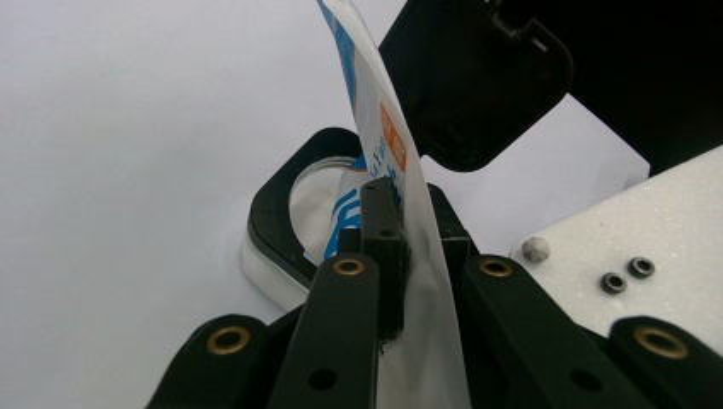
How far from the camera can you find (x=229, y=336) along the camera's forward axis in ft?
0.201

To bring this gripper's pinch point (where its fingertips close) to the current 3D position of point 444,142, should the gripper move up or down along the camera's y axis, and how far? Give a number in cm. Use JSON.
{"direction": "up", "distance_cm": 3.2}

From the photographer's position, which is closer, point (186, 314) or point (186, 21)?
point (186, 314)

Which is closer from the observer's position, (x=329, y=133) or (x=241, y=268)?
(x=329, y=133)

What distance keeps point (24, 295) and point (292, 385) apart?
0.205m

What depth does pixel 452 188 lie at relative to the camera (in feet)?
0.992

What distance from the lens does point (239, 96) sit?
26.5 cm

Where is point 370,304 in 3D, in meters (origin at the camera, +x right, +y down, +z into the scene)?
(0.002, 0.018, 0.065)

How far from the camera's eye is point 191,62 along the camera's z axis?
262 mm

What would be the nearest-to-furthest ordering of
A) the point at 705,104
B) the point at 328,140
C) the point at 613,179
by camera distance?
1. the point at 328,140
2. the point at 613,179
3. the point at 705,104

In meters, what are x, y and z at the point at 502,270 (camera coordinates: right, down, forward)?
(0.029, 0.013, 0.076)

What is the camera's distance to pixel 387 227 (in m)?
0.089

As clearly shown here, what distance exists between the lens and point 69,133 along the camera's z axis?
215 mm

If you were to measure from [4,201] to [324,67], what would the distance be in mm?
222

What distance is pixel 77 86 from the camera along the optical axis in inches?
8.97

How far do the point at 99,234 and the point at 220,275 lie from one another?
68mm

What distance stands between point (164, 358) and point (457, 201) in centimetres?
22.6

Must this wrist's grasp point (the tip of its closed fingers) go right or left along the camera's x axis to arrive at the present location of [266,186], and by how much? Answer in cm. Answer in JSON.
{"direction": "left", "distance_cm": 5.0}

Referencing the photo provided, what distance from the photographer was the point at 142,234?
8.22 inches

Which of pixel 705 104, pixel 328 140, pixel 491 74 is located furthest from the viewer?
pixel 705 104

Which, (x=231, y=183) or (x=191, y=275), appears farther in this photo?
(x=231, y=183)

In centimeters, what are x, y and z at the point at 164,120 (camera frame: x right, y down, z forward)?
(-12.8, -5.5, 23.9)

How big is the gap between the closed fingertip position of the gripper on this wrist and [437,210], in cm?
1.7

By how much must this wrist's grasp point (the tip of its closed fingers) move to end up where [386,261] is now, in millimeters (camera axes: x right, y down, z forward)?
(-4, 11, -26)

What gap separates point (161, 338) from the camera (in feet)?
0.633

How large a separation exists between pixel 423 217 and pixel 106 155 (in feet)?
0.700

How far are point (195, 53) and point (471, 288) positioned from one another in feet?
0.890
